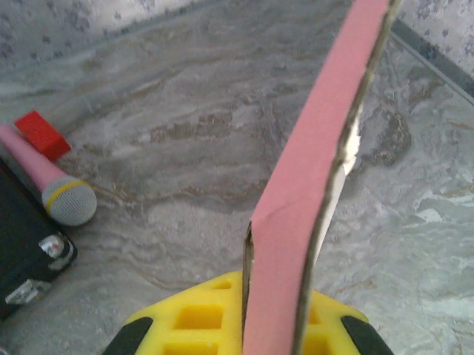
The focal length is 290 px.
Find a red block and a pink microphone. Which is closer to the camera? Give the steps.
Red block: at (38, 132), depth ≈ 35.6 cm
Pink microphone: at (69, 200), depth ≈ 30.7 cm
Compare the depths: 30.7 < 35.6
Answer: pink microphone
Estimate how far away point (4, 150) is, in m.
0.37
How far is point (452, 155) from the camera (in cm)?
43.9
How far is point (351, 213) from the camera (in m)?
0.38
